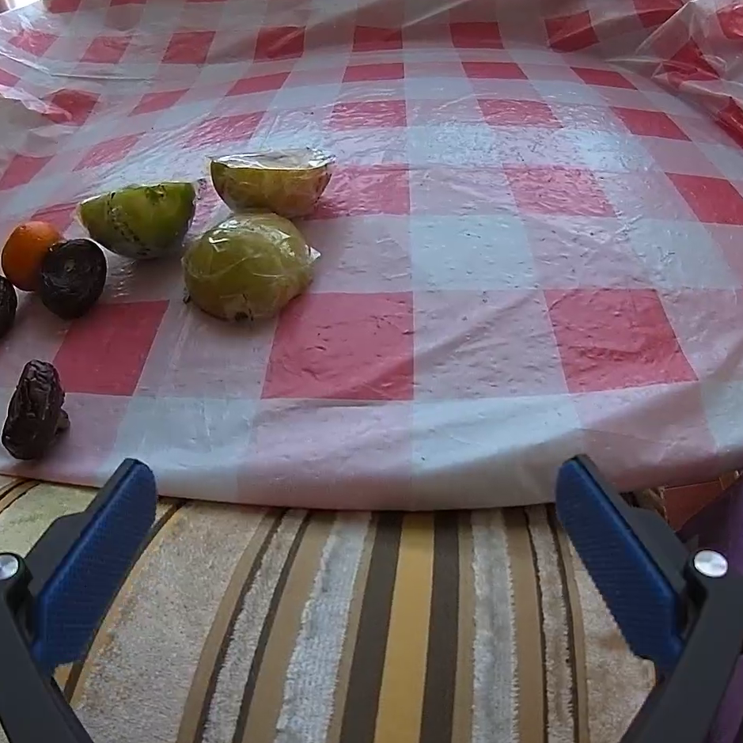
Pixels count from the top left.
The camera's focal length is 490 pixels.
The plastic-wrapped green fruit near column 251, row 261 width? 5.6 centimetres
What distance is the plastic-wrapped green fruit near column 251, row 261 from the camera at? 19.8 centimetres
